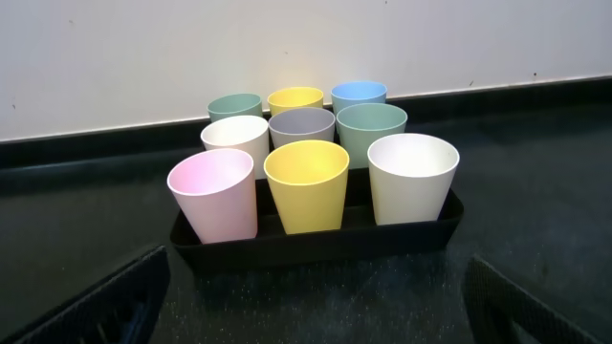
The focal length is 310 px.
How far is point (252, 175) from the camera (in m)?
0.275
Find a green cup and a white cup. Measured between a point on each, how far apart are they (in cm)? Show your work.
Green cup: at (370, 120), depth ~ 37.0 cm
White cup: at (413, 159), depth ~ 29.3 cm
Offset across the image ~ 5.4 cm
Depth offset = 37.0 - 29.3 = 7.7 cm
Straight-line distance = sqrt(offset across the image**2 + depth offset**2) = sqrt(5.4**2 + 7.7**2) = 9.4 cm
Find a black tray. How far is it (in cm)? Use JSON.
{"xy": [364, 240], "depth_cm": 26.8}
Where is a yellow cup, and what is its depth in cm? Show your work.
Pixel: (304, 165)
Edges: (304, 140), (313, 230)
Size in pixels = sqrt((313 - 304)**2 + (230 - 140)**2) = 90 px
True size ~ 8.8 cm
Distance from the camera = focal length * true size / size in pixels = 310 * 8.8 / 90 = 30.3 cm
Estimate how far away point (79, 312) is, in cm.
7.0
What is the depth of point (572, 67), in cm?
48.4
